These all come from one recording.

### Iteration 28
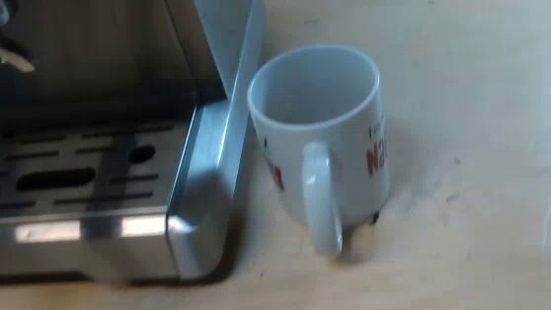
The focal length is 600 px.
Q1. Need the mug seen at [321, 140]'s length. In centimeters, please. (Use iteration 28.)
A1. The longest measurement of the mug seen at [321, 140] is around 12.1 cm.

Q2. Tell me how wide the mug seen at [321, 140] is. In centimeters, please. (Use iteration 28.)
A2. The mug seen at [321, 140] is approximately 7.6 cm in width.


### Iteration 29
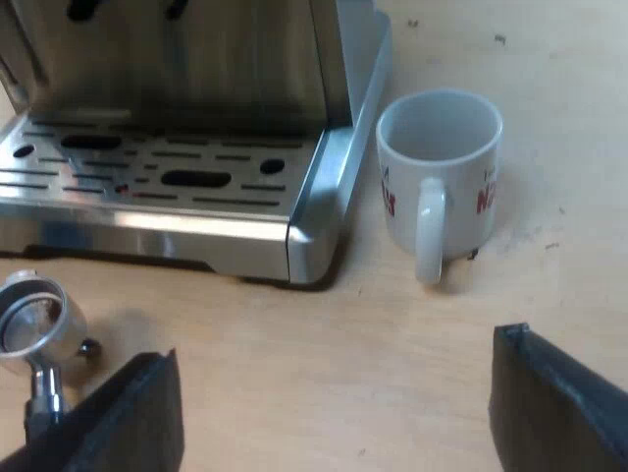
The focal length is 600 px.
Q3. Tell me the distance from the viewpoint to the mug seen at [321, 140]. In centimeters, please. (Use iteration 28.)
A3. From where the picture was taken, the mug seen at [321, 140] is about 34.5 cm away.

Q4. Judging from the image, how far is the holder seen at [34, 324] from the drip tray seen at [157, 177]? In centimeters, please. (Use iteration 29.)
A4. As the crow flies, the holder seen at [34, 324] to the drip tray seen at [157, 177] is 13.7 cm.

